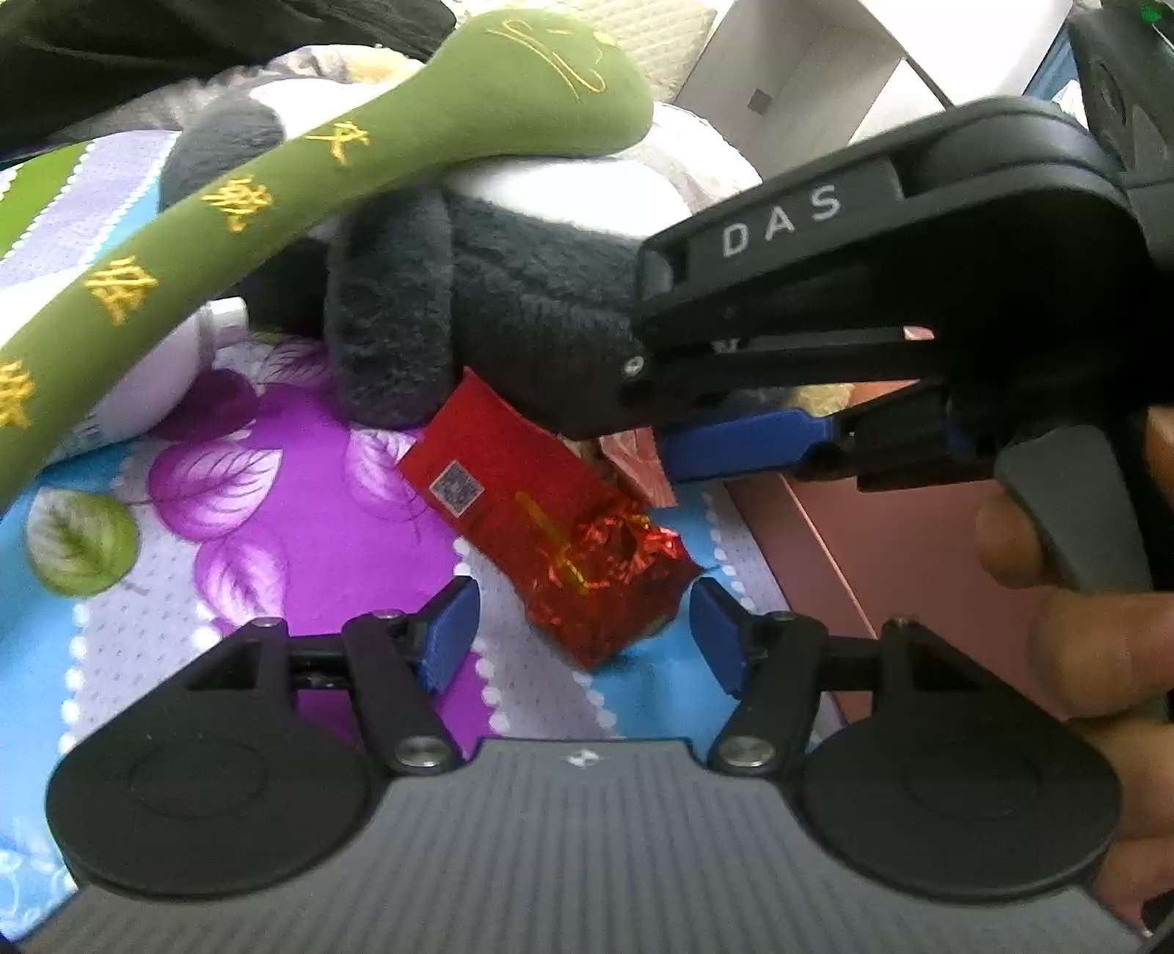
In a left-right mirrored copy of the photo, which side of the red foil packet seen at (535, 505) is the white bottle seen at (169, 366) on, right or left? right
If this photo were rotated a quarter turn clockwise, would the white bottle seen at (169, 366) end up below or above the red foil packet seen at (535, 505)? above
